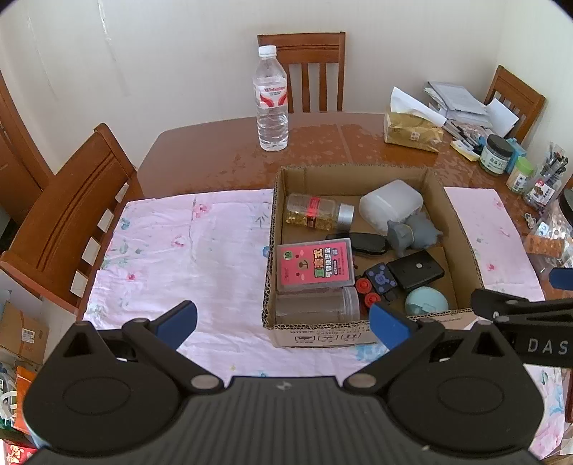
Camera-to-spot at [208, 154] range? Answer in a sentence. Seen from the camera, the spot at [208, 154] lies at a depth of 55.5 centimeters.
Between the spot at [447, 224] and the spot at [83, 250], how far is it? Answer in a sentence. Going straight from the spot at [83, 250] to the spot at [447, 224] covers 66.1 centimeters.
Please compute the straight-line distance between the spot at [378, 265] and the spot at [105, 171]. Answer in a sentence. The distance from the spot at [378, 265] to the spot at [105, 171] is 58.2 centimeters.
